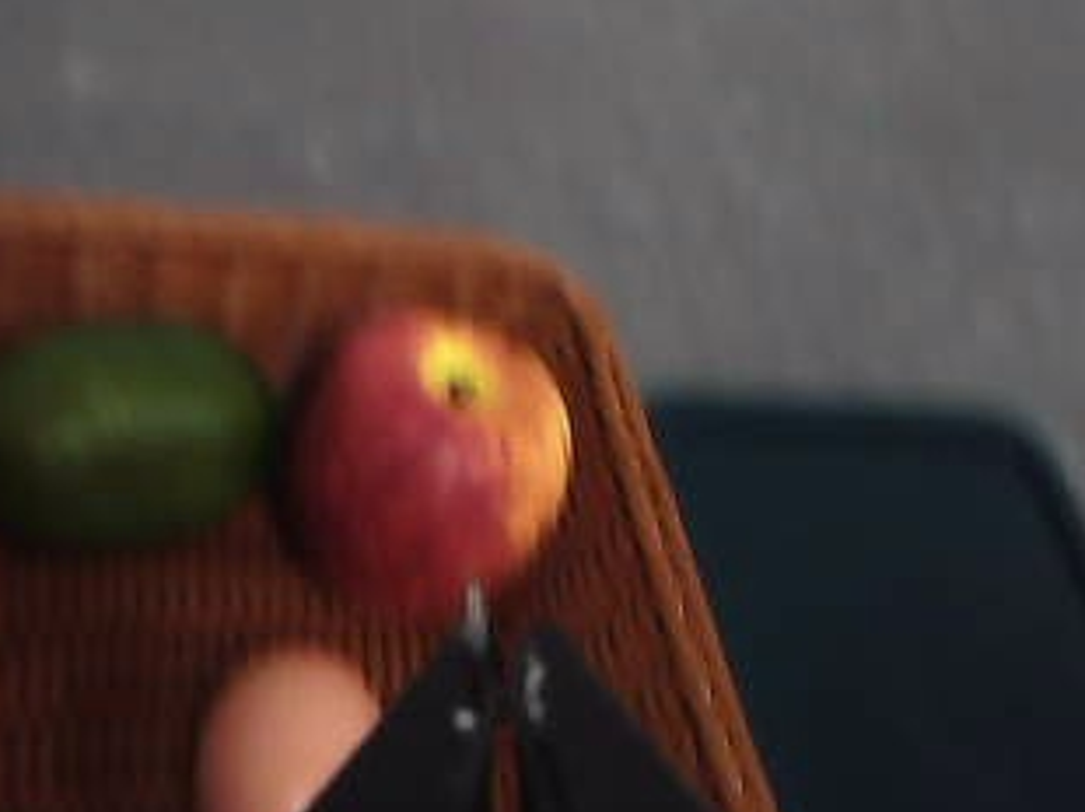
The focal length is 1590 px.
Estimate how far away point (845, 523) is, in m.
0.52
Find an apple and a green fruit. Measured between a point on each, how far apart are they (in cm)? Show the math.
Apple: pixel (428, 463), depth ~ 37.7 cm
Green fruit: pixel (110, 435), depth ~ 37.1 cm
Difference in the image plane ~ 7.4 cm
Depth difference = 37.7 - 37.1 = 0.6 cm
Distance = sqrt(difference in the image plane**2 + depth difference**2) = sqrt(7.4**2 + 0.6**2) = 7.4 cm
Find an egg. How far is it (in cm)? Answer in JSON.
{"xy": [299, 708], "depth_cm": 35.5}
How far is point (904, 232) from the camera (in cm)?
64.5
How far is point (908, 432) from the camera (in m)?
0.55
